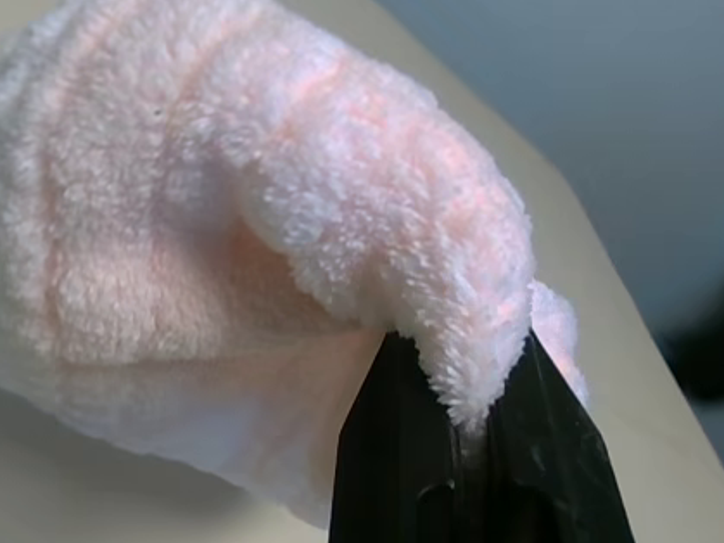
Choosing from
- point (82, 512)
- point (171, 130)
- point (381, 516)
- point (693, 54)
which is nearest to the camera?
point (381, 516)

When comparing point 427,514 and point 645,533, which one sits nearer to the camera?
point 427,514

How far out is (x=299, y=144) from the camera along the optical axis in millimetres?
93

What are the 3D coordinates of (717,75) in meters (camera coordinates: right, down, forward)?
(0.556, -0.306, 1.029)

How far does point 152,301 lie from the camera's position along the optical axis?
11.1cm

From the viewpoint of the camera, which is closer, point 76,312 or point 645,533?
point 76,312

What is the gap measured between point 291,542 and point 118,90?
236 mm

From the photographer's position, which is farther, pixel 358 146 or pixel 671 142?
pixel 671 142

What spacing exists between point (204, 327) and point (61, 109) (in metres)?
0.04

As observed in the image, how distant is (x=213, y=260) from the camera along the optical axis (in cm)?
11.1

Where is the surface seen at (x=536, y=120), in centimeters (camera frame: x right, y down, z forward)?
(27.8, -24.1, 106.8)

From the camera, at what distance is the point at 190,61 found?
101 millimetres

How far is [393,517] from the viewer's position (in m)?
0.07

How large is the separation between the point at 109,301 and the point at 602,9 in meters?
0.98

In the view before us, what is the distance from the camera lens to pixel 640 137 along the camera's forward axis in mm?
1110

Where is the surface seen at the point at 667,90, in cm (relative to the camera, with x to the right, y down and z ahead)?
(48.2, -28.5, 104.5)

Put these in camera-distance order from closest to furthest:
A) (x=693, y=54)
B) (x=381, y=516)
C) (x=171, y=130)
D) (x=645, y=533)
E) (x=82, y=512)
(x=381, y=516), (x=171, y=130), (x=82, y=512), (x=645, y=533), (x=693, y=54)

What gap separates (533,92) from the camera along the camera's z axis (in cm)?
102.9

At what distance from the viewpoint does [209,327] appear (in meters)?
0.11

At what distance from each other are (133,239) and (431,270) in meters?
0.05

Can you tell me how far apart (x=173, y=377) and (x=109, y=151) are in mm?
41

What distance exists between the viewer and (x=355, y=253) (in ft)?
0.30

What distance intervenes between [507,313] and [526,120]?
1.04m
